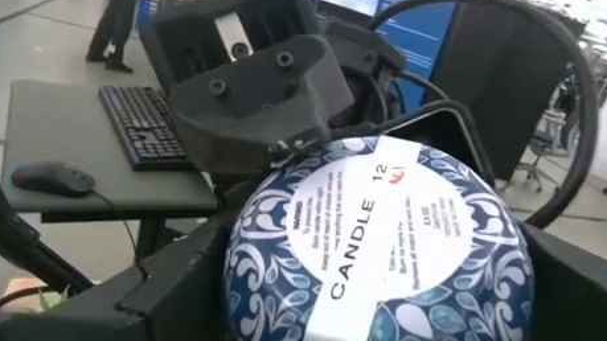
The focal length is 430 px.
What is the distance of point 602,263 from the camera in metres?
0.074

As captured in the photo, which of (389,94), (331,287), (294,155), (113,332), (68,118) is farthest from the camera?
(68,118)

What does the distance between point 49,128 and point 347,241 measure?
102.6 cm

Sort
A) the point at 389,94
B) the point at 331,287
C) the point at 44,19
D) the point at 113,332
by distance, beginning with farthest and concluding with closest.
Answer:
the point at 44,19
the point at 389,94
the point at 331,287
the point at 113,332

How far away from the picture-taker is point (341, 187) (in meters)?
0.088

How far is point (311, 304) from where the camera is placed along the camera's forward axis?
74 mm

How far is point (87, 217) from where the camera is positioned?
2.470 ft

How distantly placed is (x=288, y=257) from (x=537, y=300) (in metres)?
0.050

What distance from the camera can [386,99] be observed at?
0.204 m

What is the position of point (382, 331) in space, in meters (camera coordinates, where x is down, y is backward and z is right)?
(0.027, -0.071, 0.013)

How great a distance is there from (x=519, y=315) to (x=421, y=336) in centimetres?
1.9

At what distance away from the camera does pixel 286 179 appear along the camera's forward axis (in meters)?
0.094

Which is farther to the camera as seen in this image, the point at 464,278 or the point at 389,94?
the point at 389,94

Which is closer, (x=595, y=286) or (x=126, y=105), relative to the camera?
(x=595, y=286)

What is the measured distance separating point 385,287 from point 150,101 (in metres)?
1.172

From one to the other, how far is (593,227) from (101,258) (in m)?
4.585

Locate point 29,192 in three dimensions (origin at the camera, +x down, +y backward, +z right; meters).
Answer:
(0.036, -0.732, -0.453)

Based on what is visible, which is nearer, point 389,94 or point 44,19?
point 389,94

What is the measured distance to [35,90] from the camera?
1.108 metres

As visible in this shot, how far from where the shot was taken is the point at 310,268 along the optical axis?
0.256 ft

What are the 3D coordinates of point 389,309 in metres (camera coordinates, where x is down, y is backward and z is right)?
(0.024, -0.073, 0.015)

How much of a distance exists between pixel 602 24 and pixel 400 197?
563.0 centimetres

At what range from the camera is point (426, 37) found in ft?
2.422
